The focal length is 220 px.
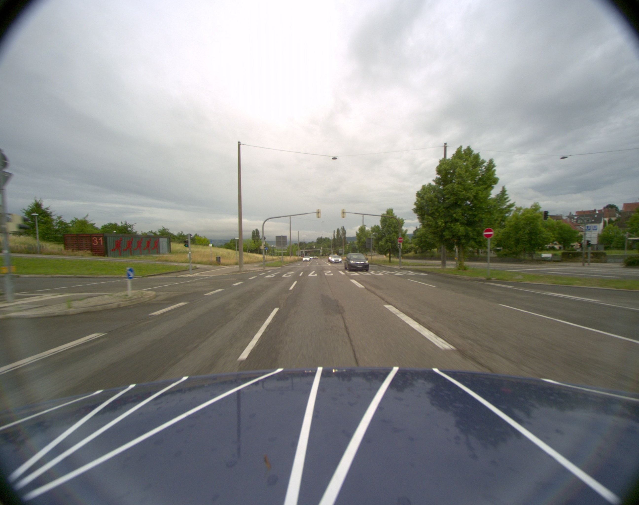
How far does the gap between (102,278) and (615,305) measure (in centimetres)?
2387

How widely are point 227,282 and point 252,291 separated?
452cm

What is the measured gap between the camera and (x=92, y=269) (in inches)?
663

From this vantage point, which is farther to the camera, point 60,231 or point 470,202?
point 60,231

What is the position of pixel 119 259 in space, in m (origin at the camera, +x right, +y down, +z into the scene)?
(-21.97, 0.52, 24.50)

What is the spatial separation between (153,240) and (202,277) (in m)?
24.4

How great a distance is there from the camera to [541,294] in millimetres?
8751

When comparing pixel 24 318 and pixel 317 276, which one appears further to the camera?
pixel 317 276

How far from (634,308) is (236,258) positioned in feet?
131

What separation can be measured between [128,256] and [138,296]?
27.1m

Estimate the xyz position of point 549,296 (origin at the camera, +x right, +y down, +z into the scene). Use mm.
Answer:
(8664, 1557, 8502)

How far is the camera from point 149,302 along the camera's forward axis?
7961mm

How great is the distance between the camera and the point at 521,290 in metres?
9.78

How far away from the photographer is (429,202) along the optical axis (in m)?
16.7

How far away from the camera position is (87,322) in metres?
5.88

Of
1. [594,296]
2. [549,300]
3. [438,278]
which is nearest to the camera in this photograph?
[549,300]

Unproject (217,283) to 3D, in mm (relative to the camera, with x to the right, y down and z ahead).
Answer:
(-6434, 1751, 13959)

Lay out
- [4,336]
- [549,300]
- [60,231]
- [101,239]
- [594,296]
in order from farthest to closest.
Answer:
[60,231] > [101,239] > [594,296] > [549,300] > [4,336]

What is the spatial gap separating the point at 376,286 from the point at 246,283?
7502mm

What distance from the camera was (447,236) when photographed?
54.0ft

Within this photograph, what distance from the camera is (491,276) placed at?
14079 millimetres

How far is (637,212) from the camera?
2099 cm
